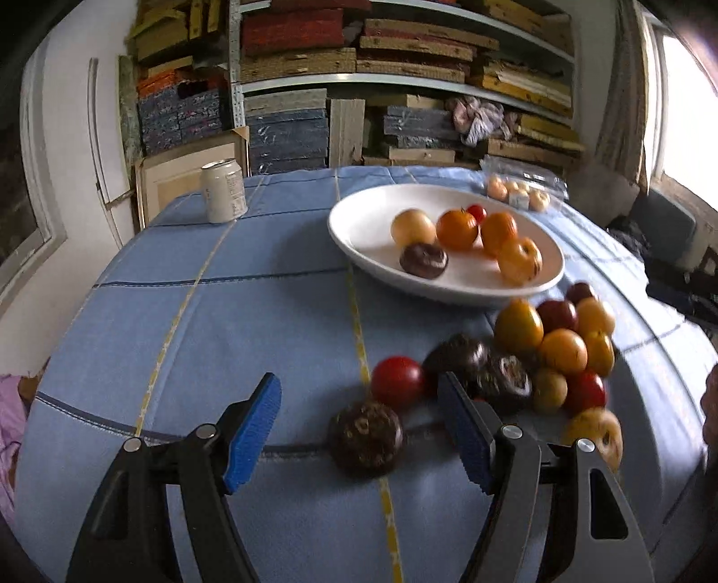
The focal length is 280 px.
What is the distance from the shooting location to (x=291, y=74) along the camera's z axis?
2.905 feet

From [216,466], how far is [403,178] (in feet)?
1.836

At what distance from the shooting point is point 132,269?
10.24 inches

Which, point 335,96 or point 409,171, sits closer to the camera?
point 409,171

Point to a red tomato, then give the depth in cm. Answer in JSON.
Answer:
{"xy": [397, 381], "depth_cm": 14.1}

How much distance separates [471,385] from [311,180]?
1.600 feet

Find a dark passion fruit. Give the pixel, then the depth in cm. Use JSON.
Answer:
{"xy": [366, 437], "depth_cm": 12.0}

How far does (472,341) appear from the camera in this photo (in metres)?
0.154

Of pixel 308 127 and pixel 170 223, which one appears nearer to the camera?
pixel 170 223

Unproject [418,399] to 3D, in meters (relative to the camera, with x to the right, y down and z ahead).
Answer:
(0.035, 0.058, 0.159)

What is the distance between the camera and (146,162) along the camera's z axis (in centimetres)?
94.5

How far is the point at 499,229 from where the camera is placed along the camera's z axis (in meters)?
0.246

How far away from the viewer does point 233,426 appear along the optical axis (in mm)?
76

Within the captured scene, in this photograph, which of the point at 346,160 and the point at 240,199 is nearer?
the point at 240,199

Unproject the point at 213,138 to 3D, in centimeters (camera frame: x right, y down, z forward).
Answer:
(-69.5, -78.8, 99.7)

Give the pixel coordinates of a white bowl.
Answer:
[359,242]

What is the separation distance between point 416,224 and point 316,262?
104mm

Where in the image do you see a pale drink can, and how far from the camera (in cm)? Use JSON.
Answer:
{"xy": [223, 191], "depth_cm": 32.7}

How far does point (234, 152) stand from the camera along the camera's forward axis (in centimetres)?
102.0

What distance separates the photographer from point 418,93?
1078mm

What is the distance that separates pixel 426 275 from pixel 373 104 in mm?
1325
